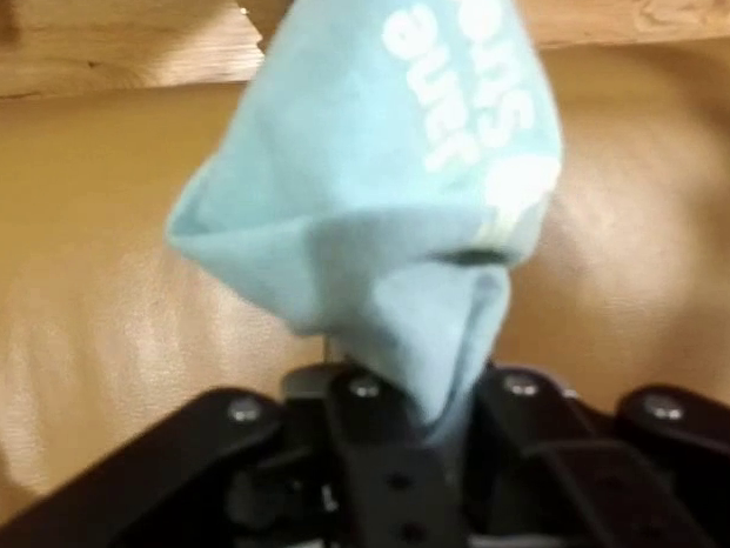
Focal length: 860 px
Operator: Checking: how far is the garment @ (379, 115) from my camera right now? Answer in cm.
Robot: 12.0 cm
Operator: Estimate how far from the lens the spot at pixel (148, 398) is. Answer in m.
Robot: 0.318 m
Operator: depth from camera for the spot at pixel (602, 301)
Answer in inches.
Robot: 16.3 in
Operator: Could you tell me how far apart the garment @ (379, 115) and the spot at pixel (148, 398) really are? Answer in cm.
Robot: 22.5 cm
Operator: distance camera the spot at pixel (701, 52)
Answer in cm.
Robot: 48.5 cm
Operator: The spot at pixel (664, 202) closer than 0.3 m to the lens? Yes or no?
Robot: no
